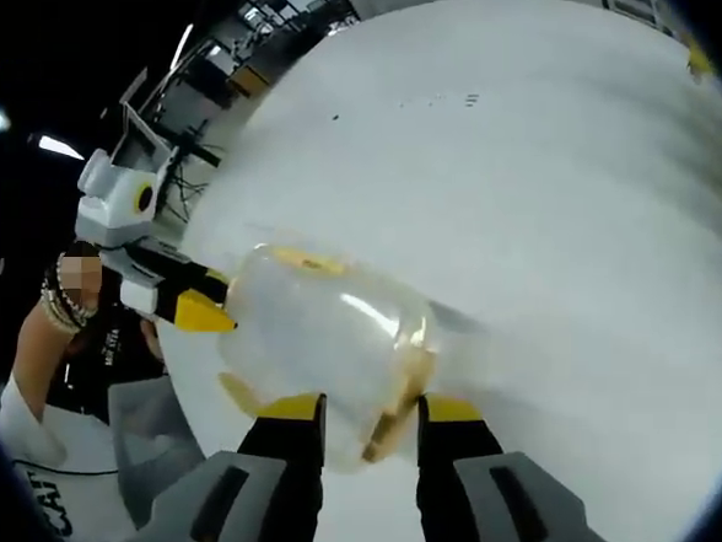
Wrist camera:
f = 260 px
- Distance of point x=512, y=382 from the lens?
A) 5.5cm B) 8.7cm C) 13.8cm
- C)
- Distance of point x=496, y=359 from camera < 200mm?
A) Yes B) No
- A)
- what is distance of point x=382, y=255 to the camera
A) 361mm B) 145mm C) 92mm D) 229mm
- D)
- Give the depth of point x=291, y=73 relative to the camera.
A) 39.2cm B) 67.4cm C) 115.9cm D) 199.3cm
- B)
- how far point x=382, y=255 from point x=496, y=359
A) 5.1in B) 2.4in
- A)
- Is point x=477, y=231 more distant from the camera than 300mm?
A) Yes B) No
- B)
